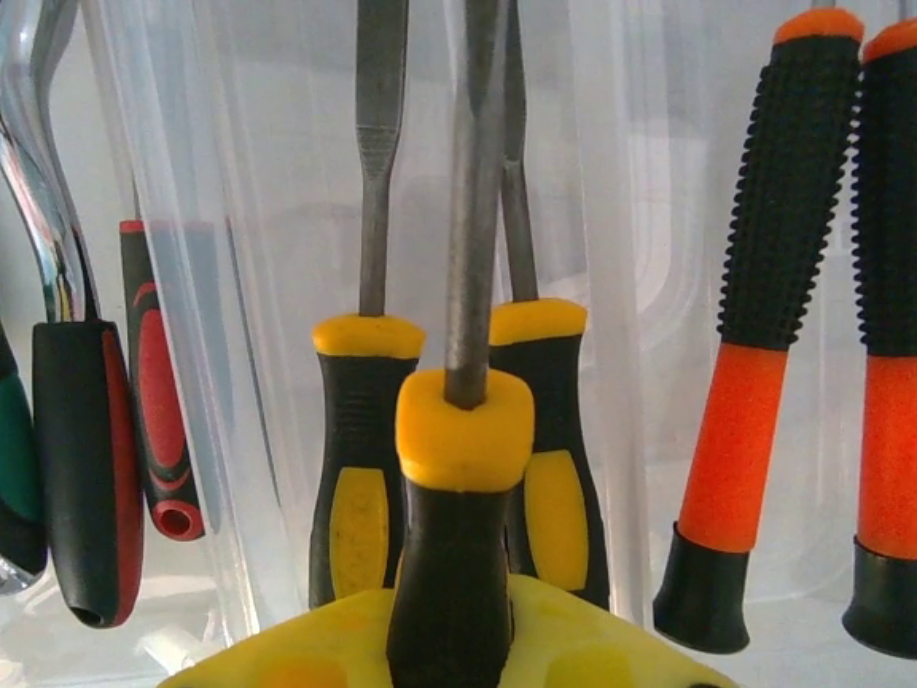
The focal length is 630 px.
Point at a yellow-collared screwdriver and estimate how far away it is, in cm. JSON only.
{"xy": [462, 432], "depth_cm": 7.1}
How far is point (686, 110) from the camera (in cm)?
19.7
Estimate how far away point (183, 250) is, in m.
0.122
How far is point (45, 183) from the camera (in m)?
0.121
